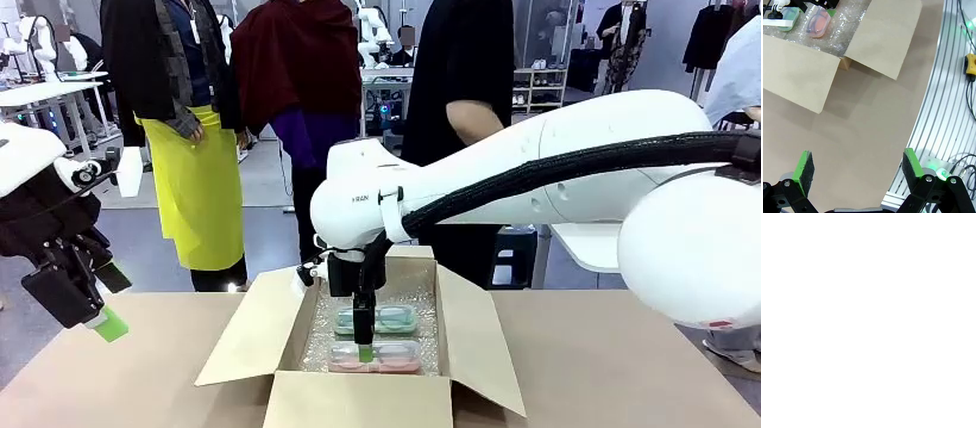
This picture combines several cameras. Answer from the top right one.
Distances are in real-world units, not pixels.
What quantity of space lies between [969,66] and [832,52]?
0.505m

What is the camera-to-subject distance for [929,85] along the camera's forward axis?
22.41 inches

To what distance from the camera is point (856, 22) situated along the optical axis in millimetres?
413

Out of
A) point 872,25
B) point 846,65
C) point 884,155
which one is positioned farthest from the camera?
point 884,155

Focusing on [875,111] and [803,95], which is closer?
[803,95]

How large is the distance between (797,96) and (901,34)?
27.4 centimetres

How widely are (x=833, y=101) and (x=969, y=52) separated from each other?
0.610 meters

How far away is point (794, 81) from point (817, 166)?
0.765 ft

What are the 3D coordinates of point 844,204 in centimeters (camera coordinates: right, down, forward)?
(-6.6, 28.1, 39.7)

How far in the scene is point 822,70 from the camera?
0.323 meters

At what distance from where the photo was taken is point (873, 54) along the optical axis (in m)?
0.323

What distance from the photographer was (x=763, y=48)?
0.320m

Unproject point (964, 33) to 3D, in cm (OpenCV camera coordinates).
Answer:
(44.0, -33.1, 59.2)

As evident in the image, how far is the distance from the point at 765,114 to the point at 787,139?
0.101m

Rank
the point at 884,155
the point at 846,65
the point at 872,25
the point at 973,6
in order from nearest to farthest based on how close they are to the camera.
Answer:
1. the point at 872,25
2. the point at 846,65
3. the point at 884,155
4. the point at 973,6

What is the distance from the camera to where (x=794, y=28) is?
407mm

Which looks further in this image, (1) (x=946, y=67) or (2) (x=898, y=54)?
(1) (x=946, y=67)

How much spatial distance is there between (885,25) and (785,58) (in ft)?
0.781

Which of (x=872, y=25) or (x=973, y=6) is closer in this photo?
(x=872, y=25)

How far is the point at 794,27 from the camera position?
40.7 centimetres

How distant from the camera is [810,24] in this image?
407mm

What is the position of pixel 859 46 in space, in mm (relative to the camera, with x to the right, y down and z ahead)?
(-19, -122, 314)

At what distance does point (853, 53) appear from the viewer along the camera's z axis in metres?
0.312
